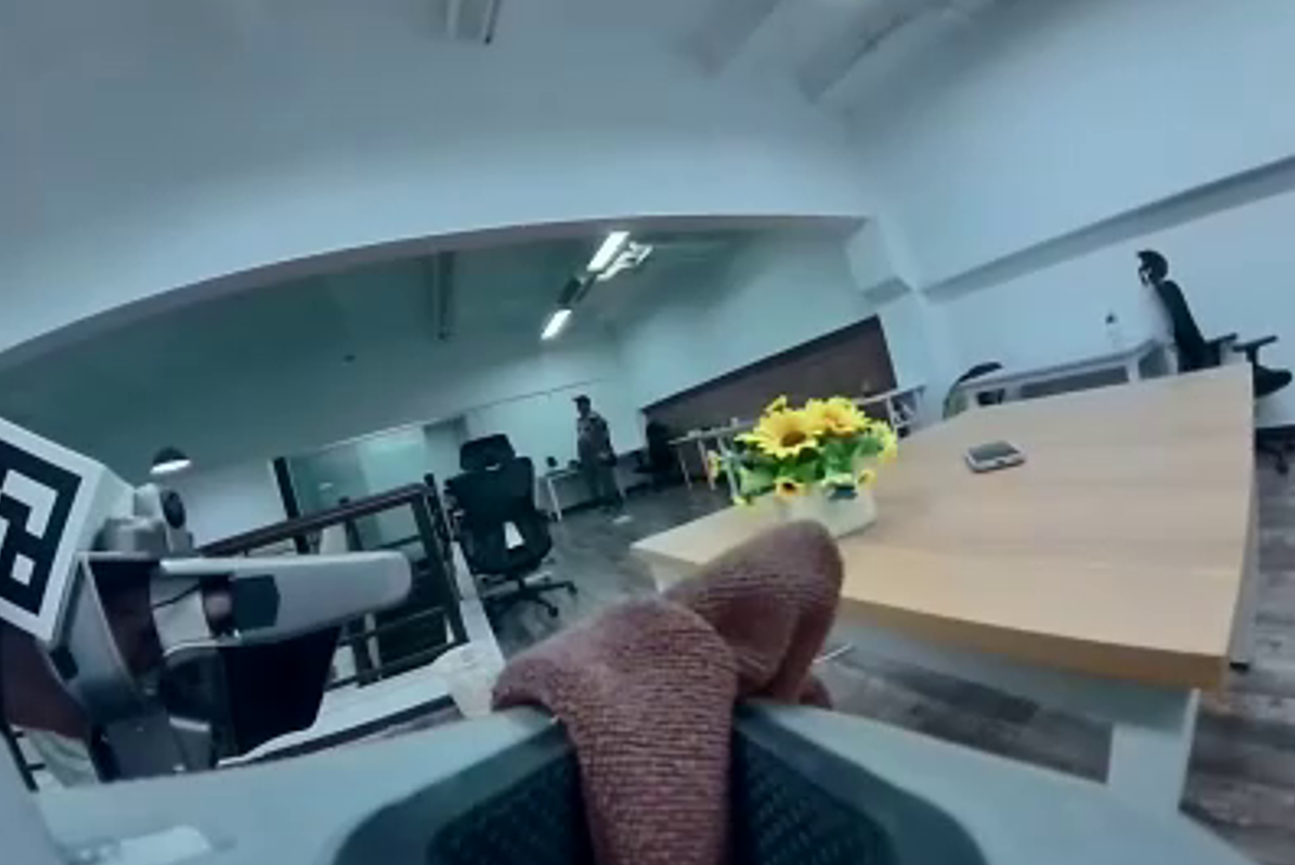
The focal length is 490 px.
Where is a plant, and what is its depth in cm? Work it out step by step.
Position in the image: (823, 445)
Opposite edges: (728, 453), (895, 443)
Apparent size = sqrt((895 - 728)**2 + (453 - 443)**2) = 167 px
Real size ~ 20.6 cm
Depth = focal length * real size / apparent size = 490 * 20.6 / 167 = 60.4 cm
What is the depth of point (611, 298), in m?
5.714
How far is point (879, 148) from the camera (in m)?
3.350
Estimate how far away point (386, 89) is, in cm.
198.7
